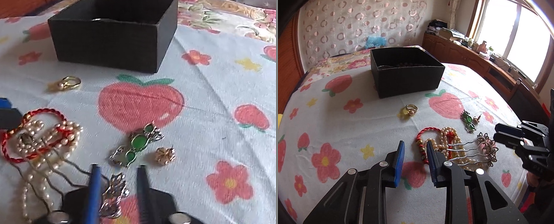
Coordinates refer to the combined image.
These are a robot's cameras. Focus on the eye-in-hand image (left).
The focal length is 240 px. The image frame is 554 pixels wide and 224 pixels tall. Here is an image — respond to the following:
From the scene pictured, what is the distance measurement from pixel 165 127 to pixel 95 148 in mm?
59

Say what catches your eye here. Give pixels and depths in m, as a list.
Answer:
- silver hair comb [114,193]: 0.152 m

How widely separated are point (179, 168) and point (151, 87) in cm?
9.5

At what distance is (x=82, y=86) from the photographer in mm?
241

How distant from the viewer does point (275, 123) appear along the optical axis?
19.5cm

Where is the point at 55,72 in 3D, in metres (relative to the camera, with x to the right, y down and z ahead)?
(-0.095, -0.046, 0.262)

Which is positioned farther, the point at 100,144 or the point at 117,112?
the point at 117,112

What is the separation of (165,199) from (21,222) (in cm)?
10.5

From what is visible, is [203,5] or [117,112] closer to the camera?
[117,112]

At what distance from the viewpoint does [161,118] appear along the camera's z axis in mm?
203

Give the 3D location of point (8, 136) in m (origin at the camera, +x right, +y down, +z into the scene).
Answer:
(-0.114, 0.021, 0.189)

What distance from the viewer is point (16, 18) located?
16.93 inches

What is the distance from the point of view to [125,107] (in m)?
0.21

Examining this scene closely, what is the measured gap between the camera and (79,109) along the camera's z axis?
0.21 m

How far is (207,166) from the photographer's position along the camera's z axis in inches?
6.56

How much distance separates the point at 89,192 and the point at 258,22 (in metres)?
1.30

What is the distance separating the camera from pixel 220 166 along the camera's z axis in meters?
0.17

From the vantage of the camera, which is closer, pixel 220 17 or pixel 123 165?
pixel 123 165
